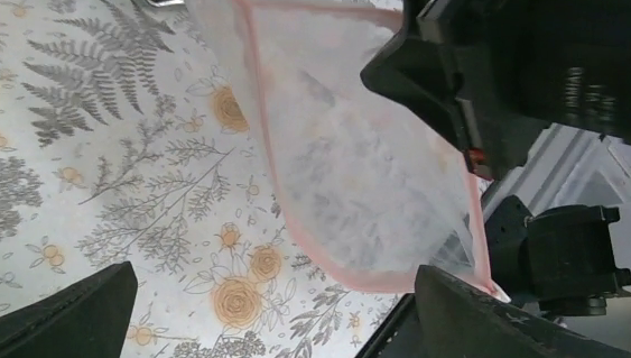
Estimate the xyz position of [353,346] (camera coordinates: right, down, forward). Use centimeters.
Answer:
(3.3, 14.7, 41.8)

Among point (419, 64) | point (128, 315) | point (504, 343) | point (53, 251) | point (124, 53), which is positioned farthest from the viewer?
point (124, 53)

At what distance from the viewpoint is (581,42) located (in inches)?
5.74

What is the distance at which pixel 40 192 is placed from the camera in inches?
13.40

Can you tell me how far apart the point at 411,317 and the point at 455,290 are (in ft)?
1.161

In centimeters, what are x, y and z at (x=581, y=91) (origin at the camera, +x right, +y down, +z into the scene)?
(7.8, -2.6, 15.1)

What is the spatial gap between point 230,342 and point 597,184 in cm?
52.3

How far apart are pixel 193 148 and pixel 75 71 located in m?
0.112

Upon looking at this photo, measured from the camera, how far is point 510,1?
147 mm

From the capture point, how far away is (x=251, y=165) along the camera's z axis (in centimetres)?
42.8

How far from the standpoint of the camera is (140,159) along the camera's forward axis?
1.256ft

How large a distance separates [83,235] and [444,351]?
0.304m

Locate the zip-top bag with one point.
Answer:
(351,165)

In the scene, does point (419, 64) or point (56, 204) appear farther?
point (56, 204)

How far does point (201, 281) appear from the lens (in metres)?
0.375

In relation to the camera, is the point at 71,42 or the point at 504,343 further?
the point at 71,42

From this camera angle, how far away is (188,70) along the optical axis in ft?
1.406

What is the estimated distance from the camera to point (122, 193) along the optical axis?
0.368 meters
